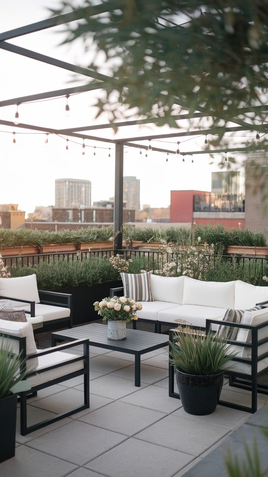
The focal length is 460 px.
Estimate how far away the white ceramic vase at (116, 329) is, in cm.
513.3
